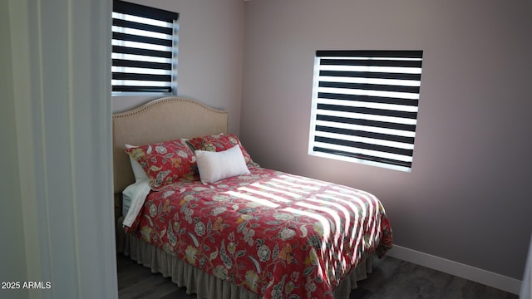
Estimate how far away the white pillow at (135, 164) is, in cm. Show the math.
Edges: (129, 144), (140, 182)
Physical span ≈ 33.0 cm
Span in the image = √((140 - 129)² + (182 - 144)²) = 40 px
Focal length ≈ 400 px
Depth = focal length · physical span / span in the image = 400 · 33.0 / 40 = 330.0 cm
